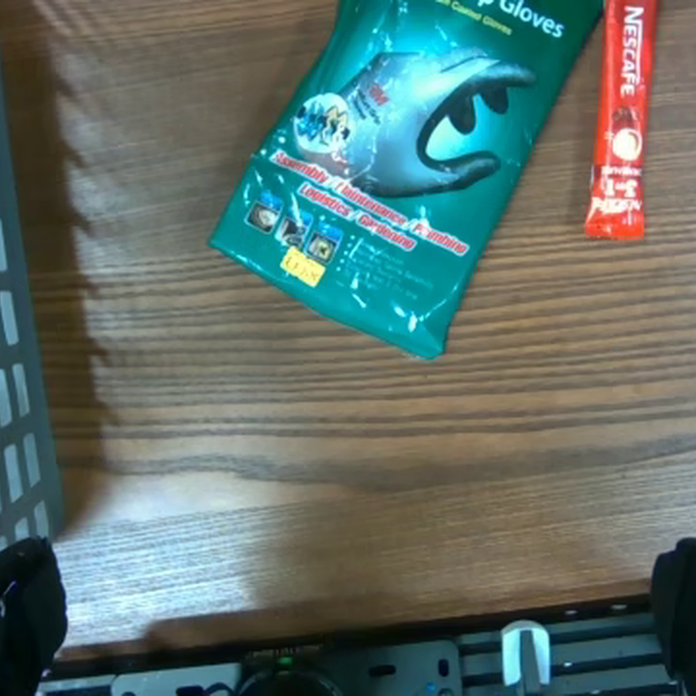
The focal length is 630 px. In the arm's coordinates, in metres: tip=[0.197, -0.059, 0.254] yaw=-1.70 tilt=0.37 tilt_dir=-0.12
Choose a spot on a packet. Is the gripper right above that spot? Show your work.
Packet: pixel (368, 203)
Where the gripper would land: (365, 368)
Offset right in the picture ≈ 0.000 m
Offset up in the picture ≈ 0.090 m
Picture right, in the arm's axes = (cos(yaw), sin(yaw)) = (cos(-1.70), sin(-1.70)) = (-0.129, -0.992)
Picture up, in the arm's axes = (-sin(yaw), cos(yaw)) = (0.992, -0.129)
Move = offset right × picture right + offset up × picture up = 0.000 × (-0.129, -0.992) + 0.090 × (0.992, -0.129) = (0.089, -0.012) m
New position = tip + move = (0.197, -0.059) + (0.089, -0.012) = (0.286, -0.071) m
Distance to move = √(0.089² + (-0.012)²) = 0.090 m
Lined up (within 0.02 m)? 0.090 ≥ 0.02, so no
